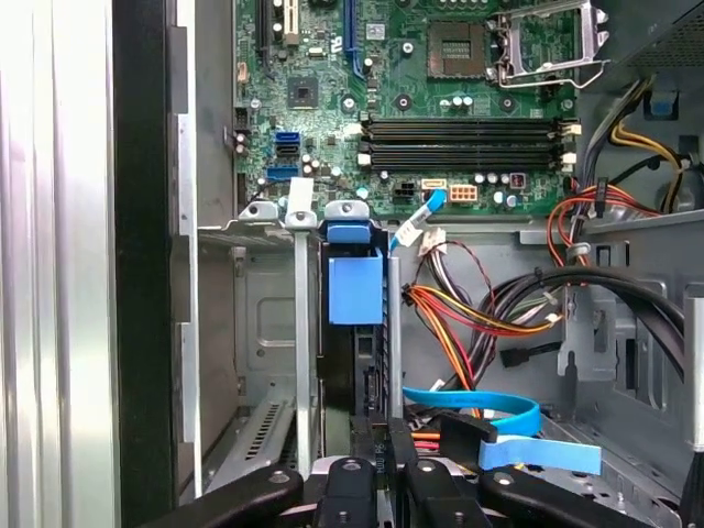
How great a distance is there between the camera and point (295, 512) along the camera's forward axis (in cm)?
10.1

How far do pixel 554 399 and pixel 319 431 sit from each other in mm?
231

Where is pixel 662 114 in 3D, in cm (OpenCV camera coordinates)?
(23.4, -11.7, 32.4)

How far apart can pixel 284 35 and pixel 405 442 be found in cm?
28.3

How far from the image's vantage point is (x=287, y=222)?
0.17m

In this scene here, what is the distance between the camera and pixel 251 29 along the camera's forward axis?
308mm

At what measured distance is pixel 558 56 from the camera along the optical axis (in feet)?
1.02

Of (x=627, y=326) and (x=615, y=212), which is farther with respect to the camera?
(x=627, y=326)

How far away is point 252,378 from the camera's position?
324 mm

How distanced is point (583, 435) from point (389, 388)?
0.19m

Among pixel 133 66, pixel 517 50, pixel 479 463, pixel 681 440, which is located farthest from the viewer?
pixel 517 50

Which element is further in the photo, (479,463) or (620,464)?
(620,464)

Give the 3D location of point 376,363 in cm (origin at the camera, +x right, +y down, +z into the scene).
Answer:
(1.0, 3.8, 17.8)

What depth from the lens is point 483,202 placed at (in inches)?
12.32

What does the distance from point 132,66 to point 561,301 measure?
0.29 meters

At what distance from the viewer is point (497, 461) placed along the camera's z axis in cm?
12.8

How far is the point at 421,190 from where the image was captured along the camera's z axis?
310 mm

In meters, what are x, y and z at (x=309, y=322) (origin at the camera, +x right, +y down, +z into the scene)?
(-0.017, 0.021, 0.176)

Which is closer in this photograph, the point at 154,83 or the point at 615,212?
the point at 154,83

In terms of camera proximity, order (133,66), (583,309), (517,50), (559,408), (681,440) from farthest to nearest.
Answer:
(559,408), (517,50), (583,309), (681,440), (133,66)

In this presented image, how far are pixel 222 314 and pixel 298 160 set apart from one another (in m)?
0.12

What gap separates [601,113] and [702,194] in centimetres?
9.5

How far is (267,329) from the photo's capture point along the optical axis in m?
0.33
